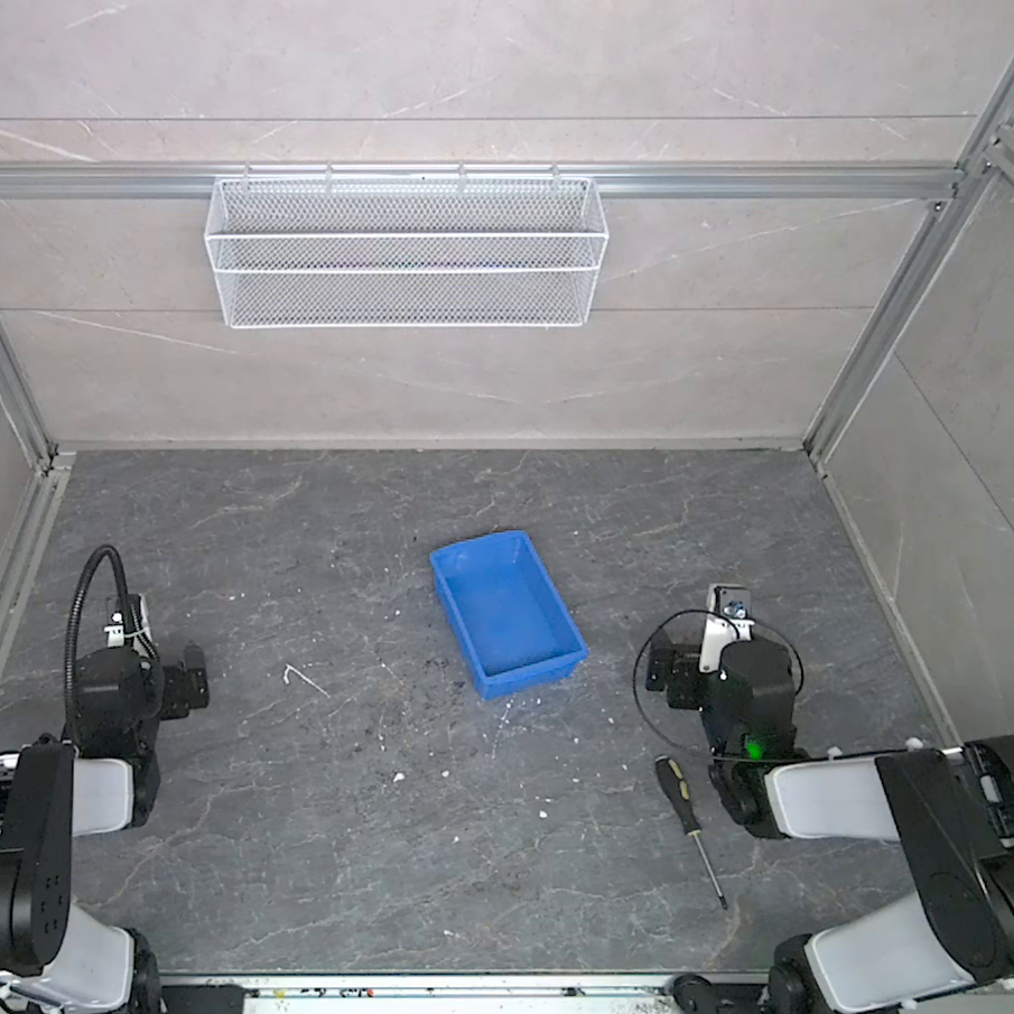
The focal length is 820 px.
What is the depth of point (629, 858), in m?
0.86
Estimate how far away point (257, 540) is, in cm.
112.4
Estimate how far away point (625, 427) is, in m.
1.26
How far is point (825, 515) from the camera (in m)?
1.16
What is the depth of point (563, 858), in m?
0.85
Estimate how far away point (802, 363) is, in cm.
116.8
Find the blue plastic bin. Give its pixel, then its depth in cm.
(510, 619), 100.7 cm
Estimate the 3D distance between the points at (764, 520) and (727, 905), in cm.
54.4
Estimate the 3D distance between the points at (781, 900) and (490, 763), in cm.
32.0
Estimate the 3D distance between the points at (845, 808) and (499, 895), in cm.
36.6
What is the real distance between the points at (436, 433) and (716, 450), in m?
0.43
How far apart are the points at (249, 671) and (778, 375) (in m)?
0.85
